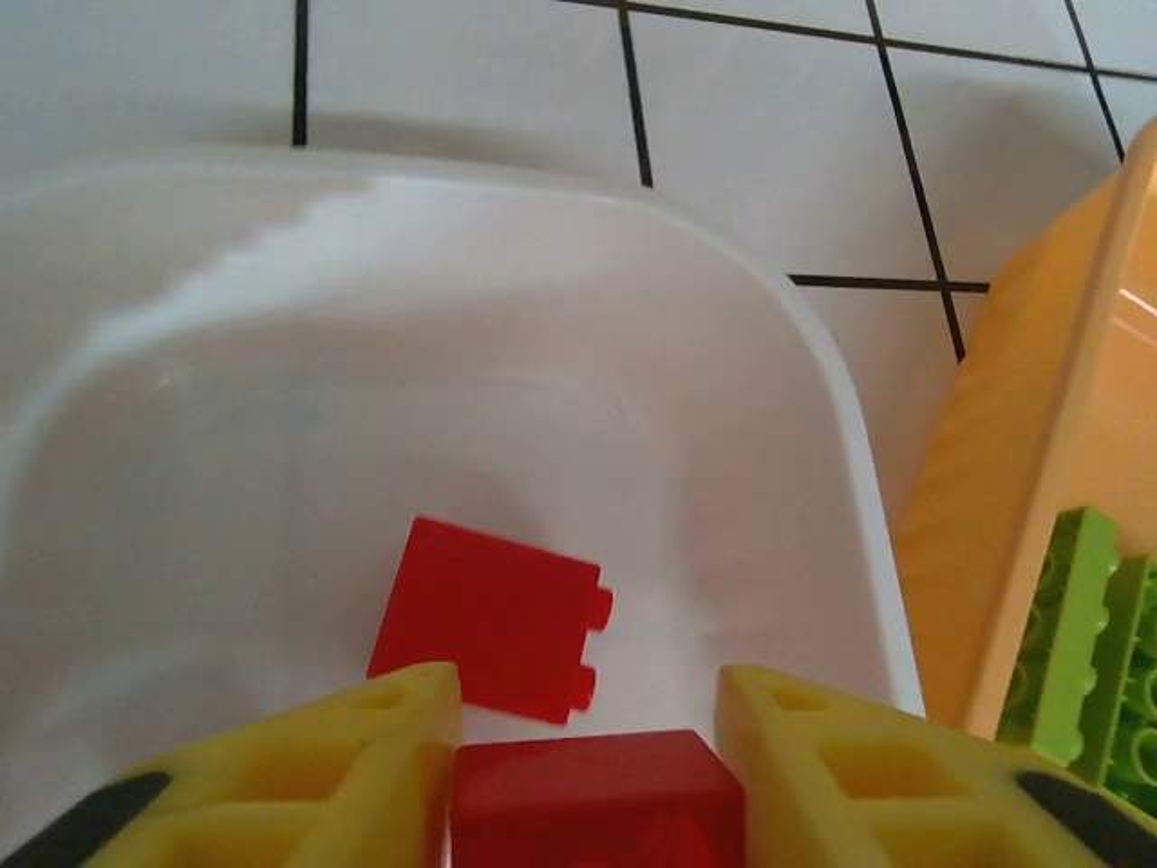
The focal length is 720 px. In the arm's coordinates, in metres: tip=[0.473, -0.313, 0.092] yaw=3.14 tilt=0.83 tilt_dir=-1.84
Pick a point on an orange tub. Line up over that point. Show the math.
Orange tub: pixel (1045, 429)
Where the gripper would land: (520, 694)
Offset right in the image ≈ 0.103 m
Offset up in the image ≈ 0.050 m
Image right, in the arm's axes = (cos(yaw), sin(yaw)) = (cos(3.14), sin(3.14)) = (-1.000, 0.002)
Image up, in the arm's axes = (-sin(yaw), cos(yaw)) = (-0.002, -1.000)
Move = offset right * image right + offset up * image up = 0.103 * (-1.000, 0.002) + 0.050 * (-0.002, -1.000) = (-0.103, -0.050) m
Goal = tip + move = (0.473, -0.313) + (-0.103, -0.050) = (0.370, -0.363) m
Length of the move = sqrt((-0.103)^2 + (-0.050)^2) = 0.114 m
Lined up already (within 0.02 m)? 0.114 >= 0.02, so no
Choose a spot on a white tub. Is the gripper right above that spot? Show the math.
White tub: pixel (275, 353)
Where the gripper would land: (520, 694)
Offset right in the image ≈ -0.054 m
Offset up in the image ≈ 0.074 m
Image right, in the arm's axes = (cos(yaw), sin(yaw)) = (cos(3.14), sin(3.14)) = (-1.000, 0.002)
Image up, in the arm's axes = (-sin(yaw), cos(yaw)) = (-0.002, -1.000)
Move = offset right * image right + offset up * image up = -0.054 * (-1.000, 0.002) + 0.074 * (-0.002, -1.000) = (0.054, -0.074) m
Goal = tip + move = (0.473, -0.313) + (0.054, -0.074) = (0.527, -0.387) m
Length of the move = sqrt(0.054^2 + (-0.074)^2) = 0.092 m
Lined up (within 0.02 m)? 0.092 >= 0.02, so no
